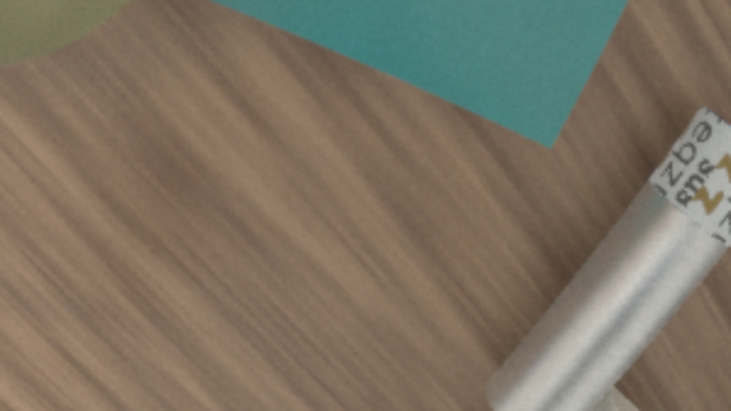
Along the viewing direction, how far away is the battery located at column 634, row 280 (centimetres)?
12.5

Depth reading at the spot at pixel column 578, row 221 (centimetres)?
13.9

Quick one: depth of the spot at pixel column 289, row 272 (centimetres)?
14.1

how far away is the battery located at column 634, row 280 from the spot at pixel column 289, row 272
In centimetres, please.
6.0

